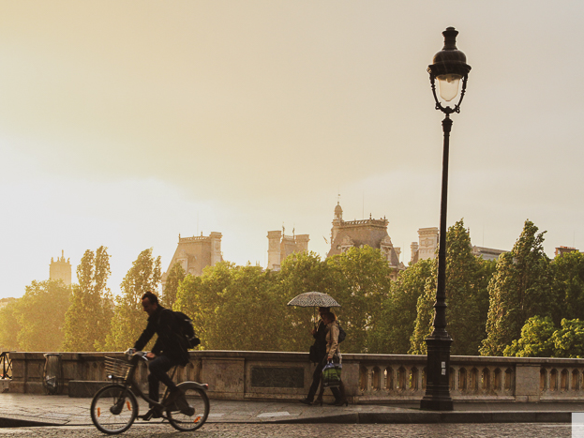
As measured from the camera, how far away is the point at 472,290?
6249 cm

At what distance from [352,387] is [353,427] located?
8.48ft

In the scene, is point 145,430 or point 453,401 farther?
point 453,401

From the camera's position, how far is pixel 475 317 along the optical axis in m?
60.6

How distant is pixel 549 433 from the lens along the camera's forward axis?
1204 centimetres

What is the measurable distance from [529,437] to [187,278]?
60.7m

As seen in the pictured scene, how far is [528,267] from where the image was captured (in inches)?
2223

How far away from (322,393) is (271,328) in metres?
51.0

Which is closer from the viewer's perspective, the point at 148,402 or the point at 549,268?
the point at 148,402

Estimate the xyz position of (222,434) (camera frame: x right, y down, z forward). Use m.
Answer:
(-0.95, 2.96, 11.29)

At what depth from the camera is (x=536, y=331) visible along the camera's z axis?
52562mm

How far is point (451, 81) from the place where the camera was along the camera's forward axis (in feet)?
49.2

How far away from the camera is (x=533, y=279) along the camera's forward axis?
56160 millimetres

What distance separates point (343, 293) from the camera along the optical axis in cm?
6708

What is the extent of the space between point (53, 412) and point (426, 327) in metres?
46.0

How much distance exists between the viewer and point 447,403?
46.9 ft

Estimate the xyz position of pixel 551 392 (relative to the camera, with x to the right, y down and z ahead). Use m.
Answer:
(5.35, 3.57, 16.99)

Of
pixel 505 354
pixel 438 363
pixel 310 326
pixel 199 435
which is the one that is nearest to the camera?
pixel 199 435

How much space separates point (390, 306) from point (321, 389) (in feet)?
172

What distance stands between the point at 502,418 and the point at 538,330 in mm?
40728

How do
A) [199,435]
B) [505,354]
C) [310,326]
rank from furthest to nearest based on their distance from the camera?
[310,326]
[505,354]
[199,435]

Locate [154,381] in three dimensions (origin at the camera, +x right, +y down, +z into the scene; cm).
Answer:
(-193, 228, 1155)
